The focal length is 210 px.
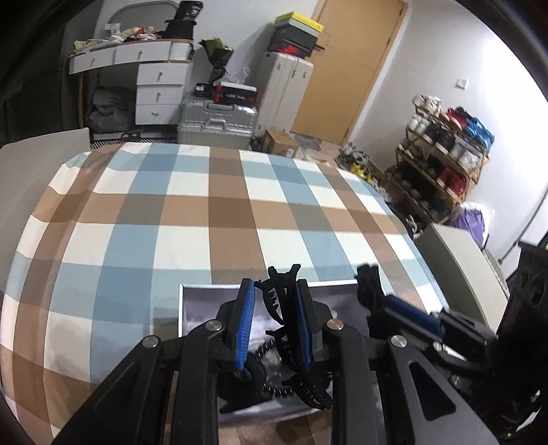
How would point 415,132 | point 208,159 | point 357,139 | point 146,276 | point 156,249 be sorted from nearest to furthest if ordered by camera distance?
1. point 146,276
2. point 156,249
3. point 208,159
4. point 415,132
5. point 357,139

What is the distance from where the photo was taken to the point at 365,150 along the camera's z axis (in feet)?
6.658

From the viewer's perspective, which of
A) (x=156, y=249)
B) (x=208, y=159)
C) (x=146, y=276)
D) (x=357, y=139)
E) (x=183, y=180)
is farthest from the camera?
(x=357, y=139)

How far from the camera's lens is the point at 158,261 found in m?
0.204

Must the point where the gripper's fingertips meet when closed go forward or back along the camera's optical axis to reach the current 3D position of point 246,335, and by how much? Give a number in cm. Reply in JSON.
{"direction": "back", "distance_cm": 4.9}

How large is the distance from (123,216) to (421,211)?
1565mm

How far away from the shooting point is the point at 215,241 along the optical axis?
0.249 meters

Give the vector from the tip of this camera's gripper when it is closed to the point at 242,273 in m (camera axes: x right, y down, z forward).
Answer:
(-0.035, 0.009, 0.100)

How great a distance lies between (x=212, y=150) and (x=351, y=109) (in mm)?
2146

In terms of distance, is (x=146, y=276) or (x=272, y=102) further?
(x=272, y=102)

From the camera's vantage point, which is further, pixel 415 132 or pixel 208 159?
pixel 415 132

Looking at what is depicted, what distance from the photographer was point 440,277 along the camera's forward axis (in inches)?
13.85

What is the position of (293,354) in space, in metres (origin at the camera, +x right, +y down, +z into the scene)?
(0.010, 0.067, 0.103)

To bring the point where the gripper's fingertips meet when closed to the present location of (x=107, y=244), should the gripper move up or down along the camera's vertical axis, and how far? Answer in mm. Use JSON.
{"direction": "up", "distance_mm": 22}

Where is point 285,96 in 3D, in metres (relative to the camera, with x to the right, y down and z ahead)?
(0.079, -0.960, 1.239)

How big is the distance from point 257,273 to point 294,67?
1.438 metres

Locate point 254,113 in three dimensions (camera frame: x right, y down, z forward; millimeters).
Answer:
(-118, -732, 1124)

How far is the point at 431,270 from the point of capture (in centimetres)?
37.6

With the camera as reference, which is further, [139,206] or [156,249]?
[139,206]

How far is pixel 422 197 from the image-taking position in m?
1.241

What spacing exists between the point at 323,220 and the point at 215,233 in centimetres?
17.9

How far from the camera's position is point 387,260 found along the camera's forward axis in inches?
12.84

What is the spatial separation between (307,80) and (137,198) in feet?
4.710

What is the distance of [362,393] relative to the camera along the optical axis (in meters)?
0.044

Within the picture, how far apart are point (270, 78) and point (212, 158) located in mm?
1151

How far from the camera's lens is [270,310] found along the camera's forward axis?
0.408ft

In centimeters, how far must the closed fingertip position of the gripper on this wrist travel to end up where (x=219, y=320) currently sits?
5.2
